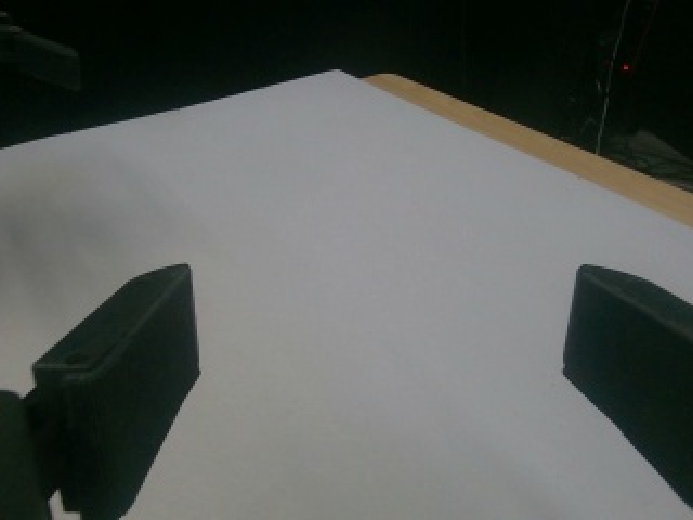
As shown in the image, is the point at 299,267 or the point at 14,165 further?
the point at 14,165

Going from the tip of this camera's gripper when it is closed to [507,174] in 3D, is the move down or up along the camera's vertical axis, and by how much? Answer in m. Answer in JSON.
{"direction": "up", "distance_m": 0.092}

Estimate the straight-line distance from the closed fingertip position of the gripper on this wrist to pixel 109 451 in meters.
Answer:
0.066

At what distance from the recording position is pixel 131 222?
390 mm

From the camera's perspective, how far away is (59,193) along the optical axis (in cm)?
42.3

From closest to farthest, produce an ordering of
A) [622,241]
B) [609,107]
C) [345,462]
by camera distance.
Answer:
[345,462], [622,241], [609,107]

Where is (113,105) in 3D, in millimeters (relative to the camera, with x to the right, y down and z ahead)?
(-374, -249, 737)

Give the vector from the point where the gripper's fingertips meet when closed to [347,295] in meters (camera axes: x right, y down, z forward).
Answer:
(-0.004, 0.019, 0.218)

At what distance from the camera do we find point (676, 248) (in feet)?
1.263

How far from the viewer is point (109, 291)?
1.064 ft

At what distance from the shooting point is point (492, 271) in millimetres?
356

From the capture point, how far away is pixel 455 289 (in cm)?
33.9

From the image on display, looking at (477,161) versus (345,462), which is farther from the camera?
(477,161)

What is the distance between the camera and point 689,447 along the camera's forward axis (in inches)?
2.82

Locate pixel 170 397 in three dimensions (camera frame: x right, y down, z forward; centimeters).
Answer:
(-3.0, 2.3, 7.9)

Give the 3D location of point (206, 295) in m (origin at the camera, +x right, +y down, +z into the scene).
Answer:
(-0.098, 0.025, 0.326)

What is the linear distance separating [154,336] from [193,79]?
0.864 meters

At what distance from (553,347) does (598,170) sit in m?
0.284

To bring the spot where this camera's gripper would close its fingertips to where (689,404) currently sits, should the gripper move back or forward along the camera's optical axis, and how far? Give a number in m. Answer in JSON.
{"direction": "back", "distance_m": 0.041}

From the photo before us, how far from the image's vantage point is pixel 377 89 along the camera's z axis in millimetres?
661

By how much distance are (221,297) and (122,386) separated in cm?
26.5

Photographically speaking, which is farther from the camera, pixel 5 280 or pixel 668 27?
pixel 668 27

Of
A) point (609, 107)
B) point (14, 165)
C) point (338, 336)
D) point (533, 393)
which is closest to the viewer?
point (533, 393)

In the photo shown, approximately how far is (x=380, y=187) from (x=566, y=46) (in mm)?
1917

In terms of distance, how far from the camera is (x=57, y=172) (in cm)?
45.4

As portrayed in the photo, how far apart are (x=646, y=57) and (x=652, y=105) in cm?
19.9

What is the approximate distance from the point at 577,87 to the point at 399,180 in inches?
76.79
